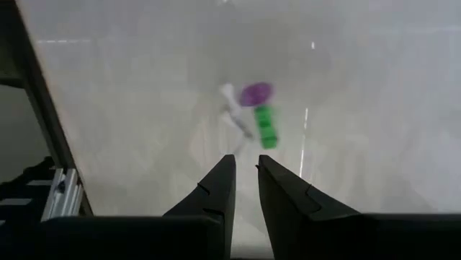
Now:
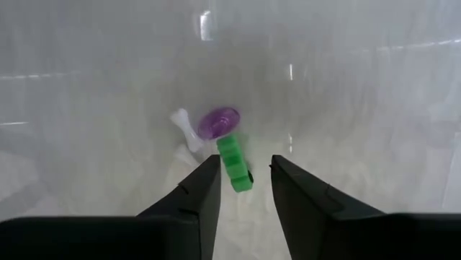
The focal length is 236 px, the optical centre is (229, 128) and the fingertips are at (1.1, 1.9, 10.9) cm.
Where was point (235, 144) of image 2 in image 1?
[267, 112]
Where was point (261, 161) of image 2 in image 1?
[287, 123]
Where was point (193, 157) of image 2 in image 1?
[234, 120]
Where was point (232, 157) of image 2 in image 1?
[263, 122]
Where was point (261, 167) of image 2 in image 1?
[287, 128]
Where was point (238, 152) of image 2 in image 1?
[268, 118]
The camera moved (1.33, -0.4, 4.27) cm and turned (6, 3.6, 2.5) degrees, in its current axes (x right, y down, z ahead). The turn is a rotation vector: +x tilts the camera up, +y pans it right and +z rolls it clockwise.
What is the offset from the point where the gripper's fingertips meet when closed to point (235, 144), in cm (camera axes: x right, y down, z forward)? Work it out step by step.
Match in image 1: (267, 112)
Lens distortion: small
Without the rotation = (267, 112) rotated by (-6, -3.6, -2.5) degrees = (252, 135)
Parallax in x = 252 − 235 = 17 px
Pixels from centre = 252 − 229 = 23 px
Depth = (focal length × move right − pixels from centre × move ahead) ÷ parallax = (236 × 1.33 − 23 × 4.27) ÷ 17 = (313.88 − 98.21) ÷ 17 = 215.67 ÷ 17 = 12.7 cm
Right of the camera = (x − centre x) × depth ÷ focal length = (235 − 229) × 12.7 ÷ 236 = 0.3 cm
Down from the camera = (y − centre y) × depth ÷ focal length = (144 − 128) × 12.7 ÷ 236 = 0.9 cm
From the fingertips = (right, down, depth) − fingertips = (0.3, 0.9, 12.7) − (1.1, 1.9, 10.9) = (-0.8, -1.0, 1.8) cm
Would the fingertips close on that exact spot? no
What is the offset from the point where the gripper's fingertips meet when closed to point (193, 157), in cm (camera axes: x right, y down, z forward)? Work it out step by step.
Match in image 1: (234, 120)
Lens distortion: small
Without the rotation = (234, 120) rotated by (-6, -3.6, -2.5) degrees = (219, 145)
Parallax in x = 219 − 193 = 26 px
Pixels from centre = 219 − 229 = -10 px
Depth = (focal length × move right − pixels from centre × move ahead) ÷ parallax = (236 × 1.33 − (-10) × 4.27) ÷ 26 = (313.88 − (-42.7)) ÷ 26 = 356.58 ÷ 26 = 13.7 cm
Right of the camera = (x − centre x) × depth ÷ focal length = (193 − 229) × 13.7 ÷ 236 = -2.1 cm
Down from the camera = (y − centre y) × depth ÷ focal length = (157 − 128) × 13.7 ÷ 236 = 1.7 cm
From the fingertips = (right, down, depth) − fingertips = (-2.1, 1.7, 13.7) − (1.1, 1.9, 10.9) = (-3.2, -0.2, 2.8) cm
Would the fingertips close on that exact spot? no
